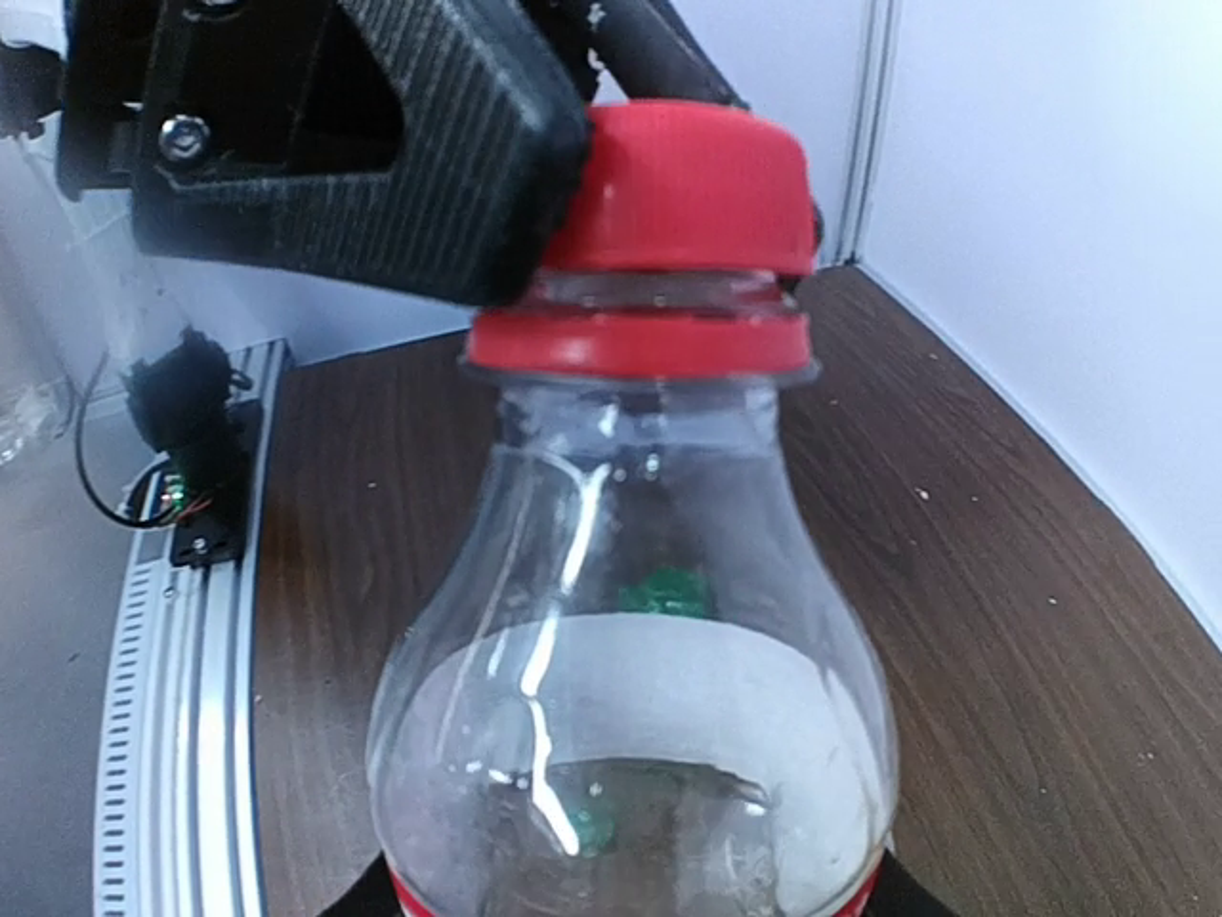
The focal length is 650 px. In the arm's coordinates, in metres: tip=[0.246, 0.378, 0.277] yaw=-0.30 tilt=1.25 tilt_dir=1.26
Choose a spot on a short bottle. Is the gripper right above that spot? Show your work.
Short bottle: pixel (632, 629)
Where the gripper would land: (630, 801)
Offset right in the picture ~ 0.001 m
Offset up in the picture ~ -0.002 m
Picture right, in the arm's axes = (cos(yaw), sin(yaw)) = (cos(-0.30), sin(-0.30)) = (0.955, -0.296)
Picture up, in the arm's axes = (-sin(yaw), cos(yaw)) = (0.296, 0.955)
Move = offset right * picture right + offset up * picture up = 0.001 * (0.955, -0.296) + (-0.002) * (0.296, 0.955) = (0.000, -0.002) m
Goal = tip + move = (0.246, 0.378) + (0.000, -0.002) = (0.246, 0.376) m
Length of the move = sqrt(0.000**2 + (-0.002)**2) = 0.002 m
Lined up (within 0.02 m)? 0.002 < 0.02, so yes
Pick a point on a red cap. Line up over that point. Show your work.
Red cap: pixel (678, 182)
Where the gripper would land: (630, 801)
Offset right in the picture ~ 0.004 m
Offset up in the picture ~ 0.015 m
Picture right, in the arm's axes = (cos(yaw), sin(yaw)) = (cos(-0.30), sin(-0.30)) = (0.955, -0.296)
Picture up, in the arm's axes = (-sin(yaw), cos(yaw)) = (0.296, 0.955)
Move = offset right * picture right + offset up * picture up = 0.004 * (0.955, -0.296) + 0.015 * (0.296, 0.955) = (0.008, 0.013) m
Goal = tip + move = (0.246, 0.378) + (0.008, 0.013) = (0.254, 0.391) m
Length of the move = sqrt(0.008**2 + 0.013**2) = 0.015 m
Lined up to begin with (within 0.02 m)? 0.015 < 0.02, so yes
